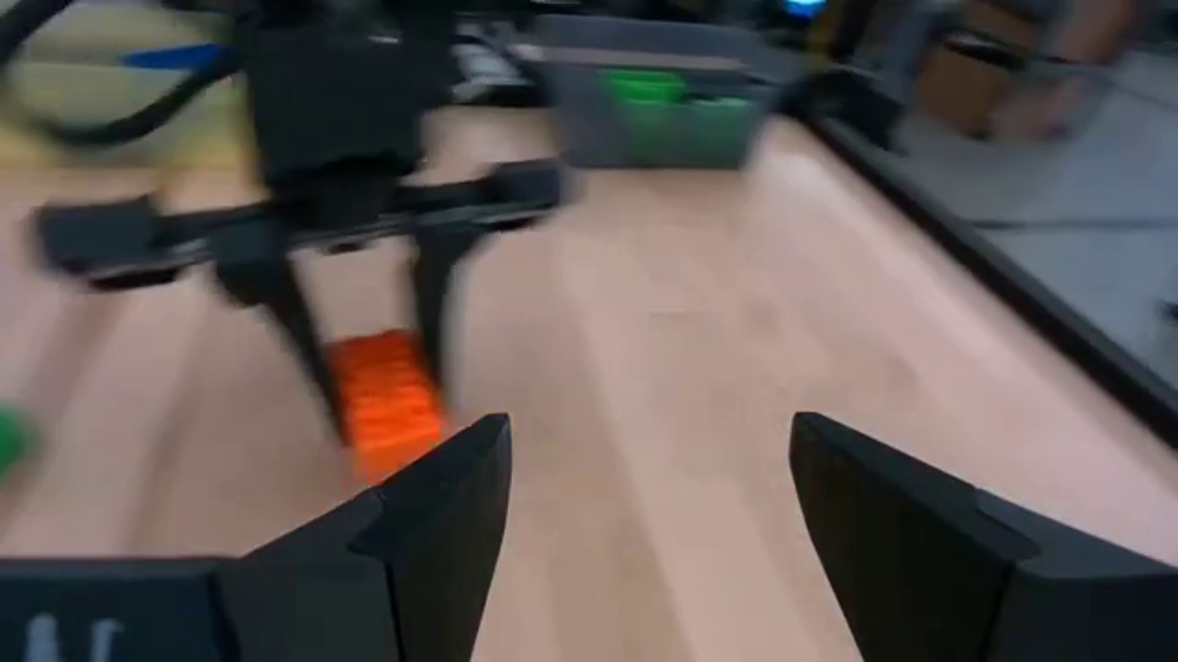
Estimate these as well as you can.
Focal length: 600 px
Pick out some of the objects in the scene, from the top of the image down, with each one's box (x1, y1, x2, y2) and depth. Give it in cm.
gray plastic bin: [539, 15, 777, 169]; 46.5 cm
brown cardboard box: [917, 46, 1014, 136]; 297.4 cm
bright green block: [604, 70, 687, 103]; 50.7 cm
green object: [0, 408, 29, 476]; 22.7 cm

